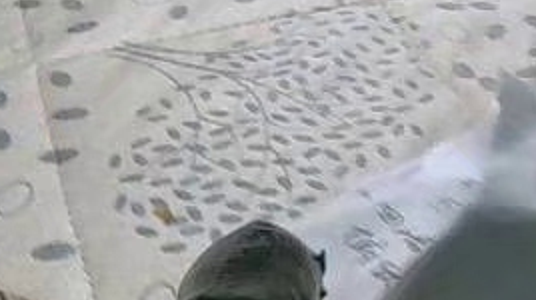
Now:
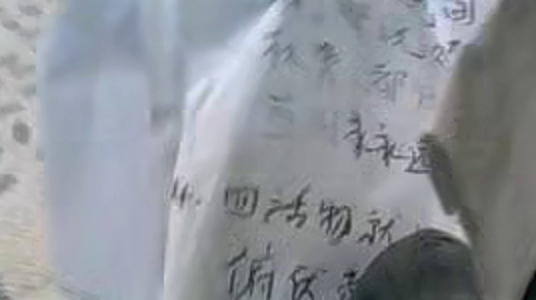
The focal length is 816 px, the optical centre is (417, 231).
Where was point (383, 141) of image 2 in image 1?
out of view
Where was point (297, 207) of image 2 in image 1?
out of view
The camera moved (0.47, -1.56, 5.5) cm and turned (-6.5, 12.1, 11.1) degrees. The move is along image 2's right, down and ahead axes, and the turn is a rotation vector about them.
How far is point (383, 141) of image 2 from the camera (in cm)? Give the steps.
In image 1: out of view, so can't triangulate
Depth ≈ 11.0 cm
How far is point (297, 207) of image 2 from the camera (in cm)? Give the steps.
In image 1: out of view, so can't triangulate
Depth ≈ 10.5 cm
